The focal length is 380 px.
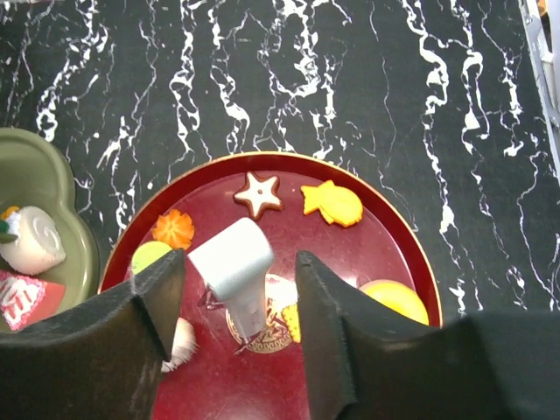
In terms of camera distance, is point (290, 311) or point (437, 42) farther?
point (437, 42)

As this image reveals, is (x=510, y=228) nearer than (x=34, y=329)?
No

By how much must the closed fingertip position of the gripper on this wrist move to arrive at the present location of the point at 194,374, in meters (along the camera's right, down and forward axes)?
(-0.060, 0.129, 0.187)

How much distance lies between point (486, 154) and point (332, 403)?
0.38 m

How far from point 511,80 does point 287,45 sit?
244mm

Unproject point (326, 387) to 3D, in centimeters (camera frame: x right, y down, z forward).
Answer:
(1.0, 3.9, 8.3)

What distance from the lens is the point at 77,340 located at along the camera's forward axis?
0.195 feet

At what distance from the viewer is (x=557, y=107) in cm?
43.6

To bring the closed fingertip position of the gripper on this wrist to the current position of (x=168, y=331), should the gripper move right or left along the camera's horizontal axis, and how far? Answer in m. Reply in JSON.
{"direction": "left", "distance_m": 0.018}

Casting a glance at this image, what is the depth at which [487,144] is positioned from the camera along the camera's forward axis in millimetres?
396

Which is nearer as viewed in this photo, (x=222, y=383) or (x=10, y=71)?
(x=222, y=383)

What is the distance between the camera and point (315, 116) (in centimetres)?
41.0

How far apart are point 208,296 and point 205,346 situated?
4.6 cm

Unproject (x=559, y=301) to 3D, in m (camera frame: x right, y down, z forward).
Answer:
(0.250, 0.082, 0.352)

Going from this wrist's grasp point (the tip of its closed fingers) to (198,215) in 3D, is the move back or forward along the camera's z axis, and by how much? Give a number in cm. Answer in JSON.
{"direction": "forward", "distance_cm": 22.9}

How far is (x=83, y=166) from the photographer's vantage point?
0.40m

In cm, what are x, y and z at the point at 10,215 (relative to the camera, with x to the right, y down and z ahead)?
(-24.5, 0.5, 32.8)

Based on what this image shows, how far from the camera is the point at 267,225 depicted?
1.225 feet

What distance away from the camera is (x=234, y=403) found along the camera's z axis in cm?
32.8

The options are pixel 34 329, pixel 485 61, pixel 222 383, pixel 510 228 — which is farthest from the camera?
pixel 485 61

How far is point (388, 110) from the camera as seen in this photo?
0.41 metres

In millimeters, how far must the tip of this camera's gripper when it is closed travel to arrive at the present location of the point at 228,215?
231

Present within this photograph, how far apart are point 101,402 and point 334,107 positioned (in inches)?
15.20

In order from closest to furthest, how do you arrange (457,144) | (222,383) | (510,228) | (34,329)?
(34,329), (222,383), (510,228), (457,144)

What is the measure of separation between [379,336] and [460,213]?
35.1cm

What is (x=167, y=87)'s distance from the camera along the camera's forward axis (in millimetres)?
425

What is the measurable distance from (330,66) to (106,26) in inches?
10.92
